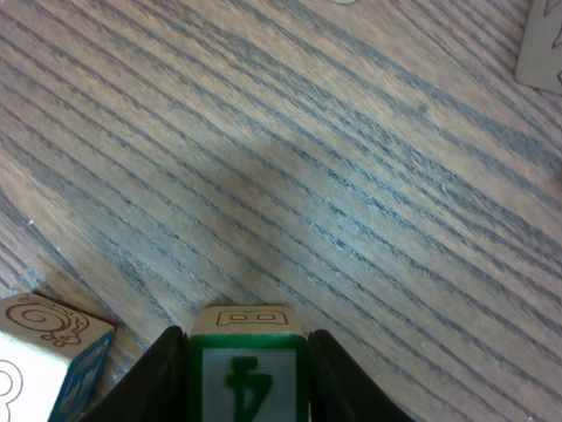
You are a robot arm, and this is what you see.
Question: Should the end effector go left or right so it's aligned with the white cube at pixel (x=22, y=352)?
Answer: left

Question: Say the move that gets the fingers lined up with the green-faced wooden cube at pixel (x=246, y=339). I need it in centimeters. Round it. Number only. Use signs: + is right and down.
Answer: 0, -1

